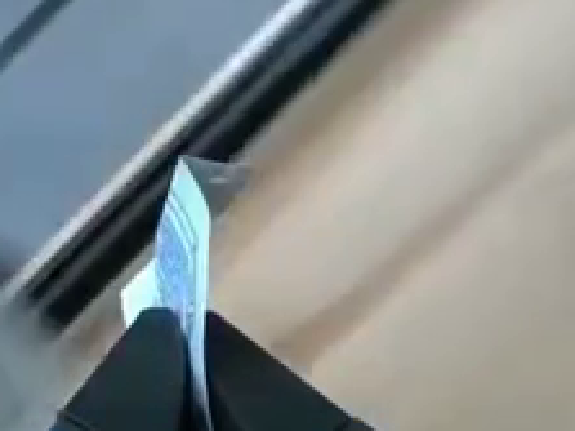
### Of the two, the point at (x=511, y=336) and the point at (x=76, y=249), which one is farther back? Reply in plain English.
I think the point at (x=76, y=249).

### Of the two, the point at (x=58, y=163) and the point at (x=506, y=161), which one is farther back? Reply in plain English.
I think the point at (x=58, y=163).

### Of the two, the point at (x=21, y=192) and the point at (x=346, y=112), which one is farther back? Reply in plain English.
I think the point at (x=21, y=192).

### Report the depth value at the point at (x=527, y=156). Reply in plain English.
Roughly 33.5 cm from the viewpoint.

